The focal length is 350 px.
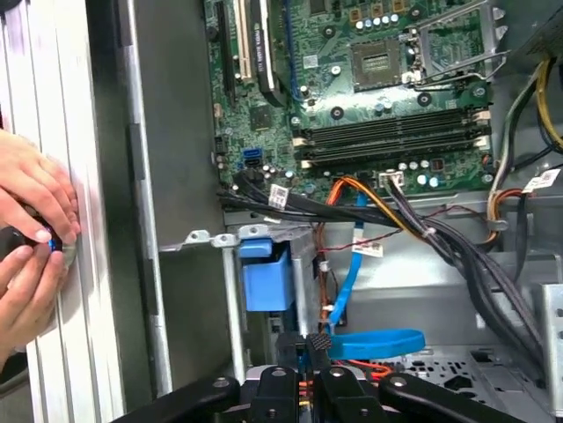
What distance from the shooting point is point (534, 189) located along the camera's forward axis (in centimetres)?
22.0

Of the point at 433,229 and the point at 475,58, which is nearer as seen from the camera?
the point at 433,229

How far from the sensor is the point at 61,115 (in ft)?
1.357

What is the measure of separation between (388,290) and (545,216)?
150mm

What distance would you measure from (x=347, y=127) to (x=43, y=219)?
0.334 metres

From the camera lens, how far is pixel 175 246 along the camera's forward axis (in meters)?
0.210

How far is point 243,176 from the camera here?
28.4 cm

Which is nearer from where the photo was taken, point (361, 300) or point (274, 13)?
point (274, 13)

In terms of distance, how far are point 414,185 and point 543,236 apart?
10.5cm

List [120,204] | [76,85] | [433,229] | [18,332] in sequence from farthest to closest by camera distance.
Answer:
[76,85] > [18,332] > [433,229] > [120,204]

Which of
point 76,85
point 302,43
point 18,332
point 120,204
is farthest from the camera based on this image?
point 76,85

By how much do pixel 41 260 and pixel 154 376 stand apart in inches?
10.21

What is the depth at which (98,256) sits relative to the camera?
1.335 ft

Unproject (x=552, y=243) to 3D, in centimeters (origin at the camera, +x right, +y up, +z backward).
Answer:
(16.4, -1.7, -20.7)

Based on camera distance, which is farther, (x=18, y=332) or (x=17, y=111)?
(x=17, y=111)

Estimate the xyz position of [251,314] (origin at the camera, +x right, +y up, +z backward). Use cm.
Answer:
(-1.6, -5.6, -19.8)

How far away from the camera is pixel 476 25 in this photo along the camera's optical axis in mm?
280

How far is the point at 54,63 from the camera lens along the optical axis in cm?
41.4

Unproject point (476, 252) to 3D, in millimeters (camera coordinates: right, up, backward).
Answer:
(132, -25, -233)

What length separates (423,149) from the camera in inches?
11.41

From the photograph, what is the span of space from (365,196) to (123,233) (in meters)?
0.178

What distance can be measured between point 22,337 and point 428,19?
517 millimetres

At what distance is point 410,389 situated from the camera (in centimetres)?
10.6
